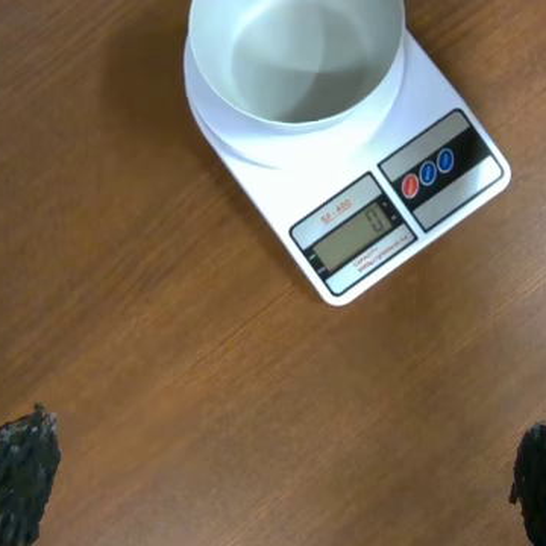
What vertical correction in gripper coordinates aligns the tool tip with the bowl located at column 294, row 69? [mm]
The gripper's vertical error to the bowl located at column 294, row 69, expressed in its own frame, is 52 mm up.

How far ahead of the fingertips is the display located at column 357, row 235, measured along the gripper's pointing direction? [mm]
The forward offset of the display located at column 357, row 235 from the gripper's fingertips along the gripper's axis is 232 mm.

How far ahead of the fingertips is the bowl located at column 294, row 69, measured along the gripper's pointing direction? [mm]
The forward offset of the bowl located at column 294, row 69 from the gripper's fingertips along the gripper's axis is 268 mm.

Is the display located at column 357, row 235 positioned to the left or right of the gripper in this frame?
To grasp the display located at column 357, row 235, the jaws have to slide right.

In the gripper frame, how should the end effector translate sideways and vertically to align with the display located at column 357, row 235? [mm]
Aligning the claw with the display located at column 357, row 235 in the gripper's frame takes 41 mm right and 48 mm down.

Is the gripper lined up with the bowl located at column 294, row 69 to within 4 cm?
Nope.

